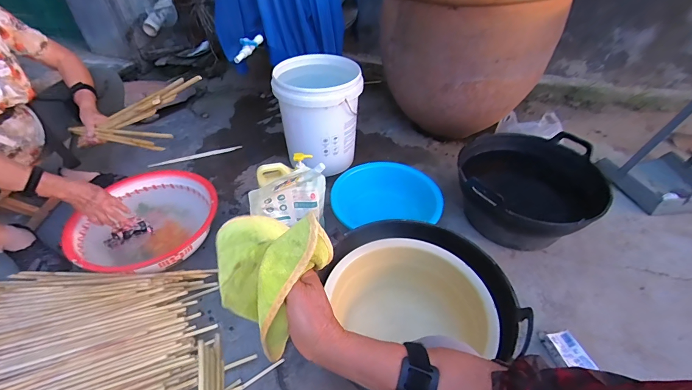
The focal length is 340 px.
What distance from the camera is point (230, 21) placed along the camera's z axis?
1304 millimetres

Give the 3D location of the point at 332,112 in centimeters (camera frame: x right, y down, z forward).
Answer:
(-4.1, -25.7, 106.2)

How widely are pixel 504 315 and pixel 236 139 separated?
1.155m

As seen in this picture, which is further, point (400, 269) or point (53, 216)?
point (53, 216)

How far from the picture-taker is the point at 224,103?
5.196 ft

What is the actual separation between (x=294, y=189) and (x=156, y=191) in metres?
0.484

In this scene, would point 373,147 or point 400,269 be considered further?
point 373,147

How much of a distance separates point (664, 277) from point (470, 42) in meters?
0.780

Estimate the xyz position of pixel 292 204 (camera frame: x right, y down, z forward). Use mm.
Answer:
(-146, 26, 934)

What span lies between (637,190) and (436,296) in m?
0.745

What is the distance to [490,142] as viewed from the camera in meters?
1.097

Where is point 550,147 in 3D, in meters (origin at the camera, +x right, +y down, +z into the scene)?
(0.615, -0.142, 1.023)

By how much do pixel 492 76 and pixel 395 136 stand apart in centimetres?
44.7

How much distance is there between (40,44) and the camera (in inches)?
35.06

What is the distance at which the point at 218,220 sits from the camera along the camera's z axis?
1.116 metres

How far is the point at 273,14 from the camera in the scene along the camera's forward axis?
48.51 inches

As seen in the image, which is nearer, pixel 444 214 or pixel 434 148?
pixel 444 214

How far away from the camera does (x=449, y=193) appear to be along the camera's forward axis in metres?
1.135

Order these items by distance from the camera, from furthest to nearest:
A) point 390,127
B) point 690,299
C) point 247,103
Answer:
1. point 247,103
2. point 390,127
3. point 690,299

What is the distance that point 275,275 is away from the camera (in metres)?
0.344

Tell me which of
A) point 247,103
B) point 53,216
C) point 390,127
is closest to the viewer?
point 53,216

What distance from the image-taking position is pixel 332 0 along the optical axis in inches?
49.55

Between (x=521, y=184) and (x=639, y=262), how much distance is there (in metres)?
0.339
